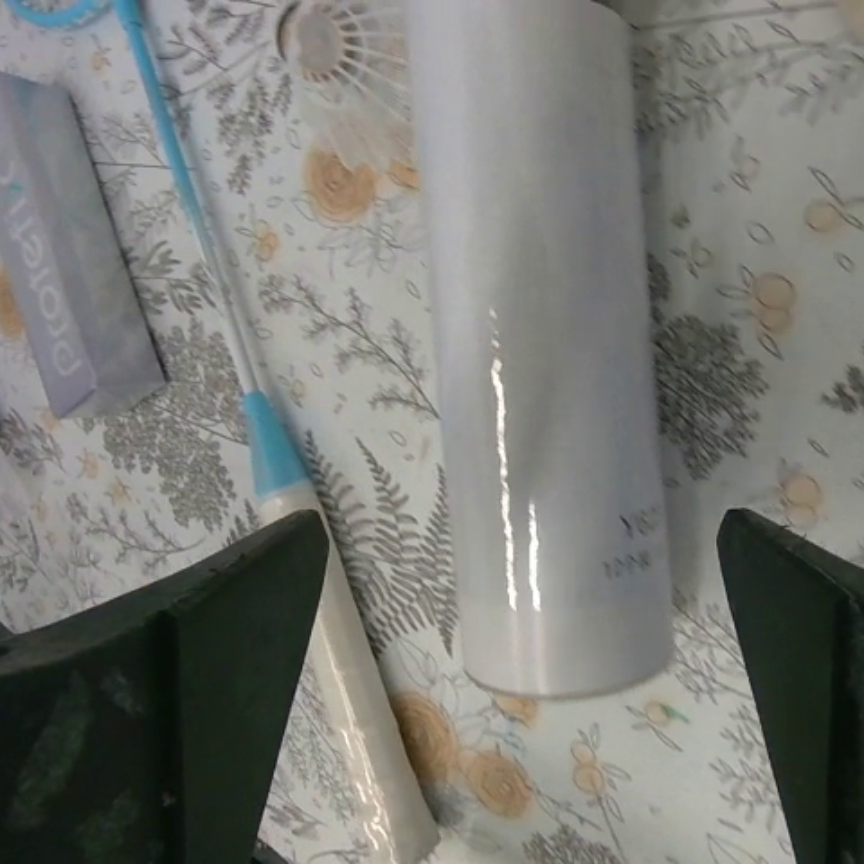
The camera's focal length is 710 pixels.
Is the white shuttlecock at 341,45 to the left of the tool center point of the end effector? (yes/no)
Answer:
Yes
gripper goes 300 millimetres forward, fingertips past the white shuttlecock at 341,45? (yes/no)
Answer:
Yes
